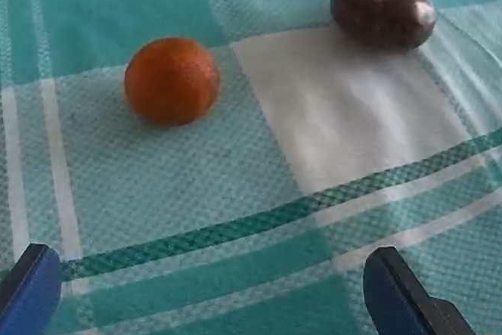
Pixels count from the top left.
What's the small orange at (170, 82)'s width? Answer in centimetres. 3.2 centimetres
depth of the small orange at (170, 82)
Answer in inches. 5.9 inches
